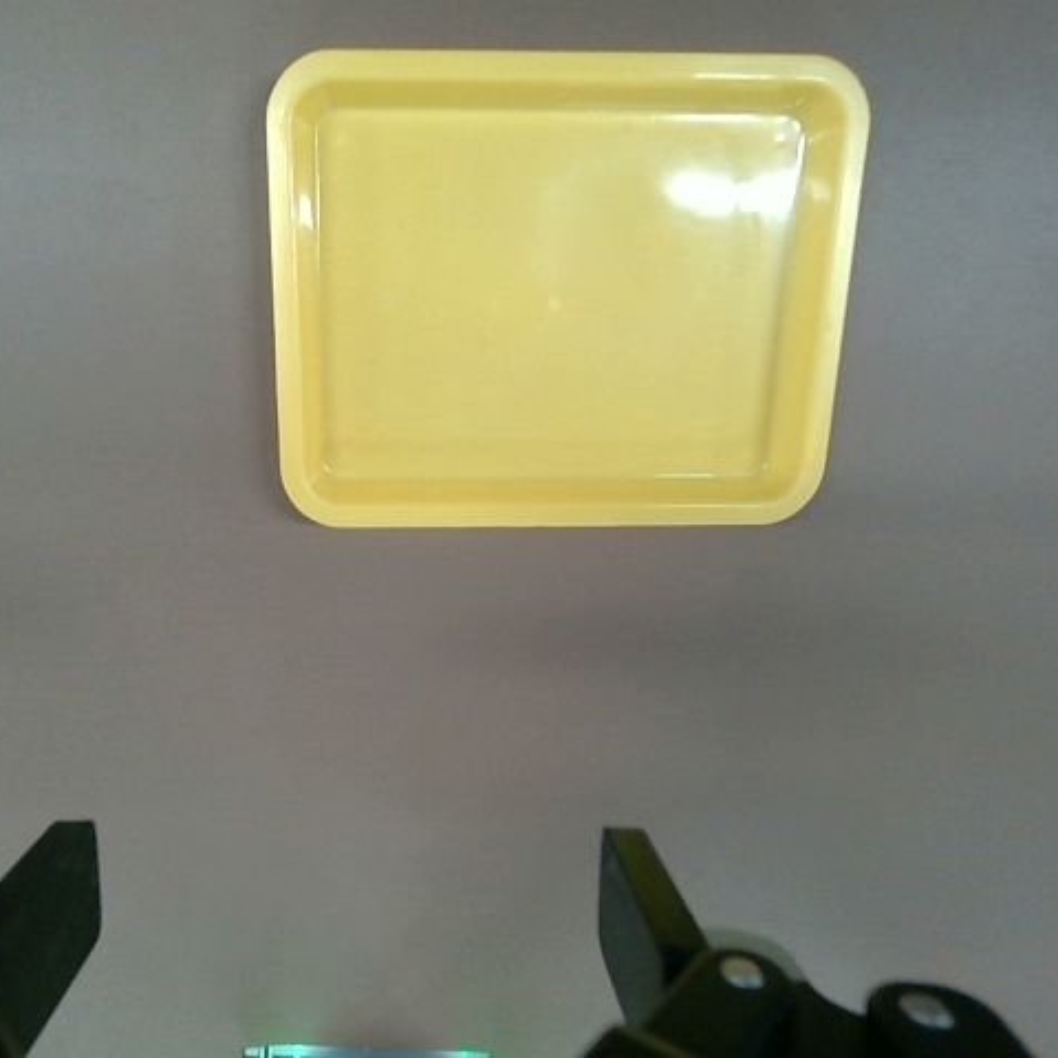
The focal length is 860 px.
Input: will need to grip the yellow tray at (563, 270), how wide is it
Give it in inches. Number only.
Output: 13.0
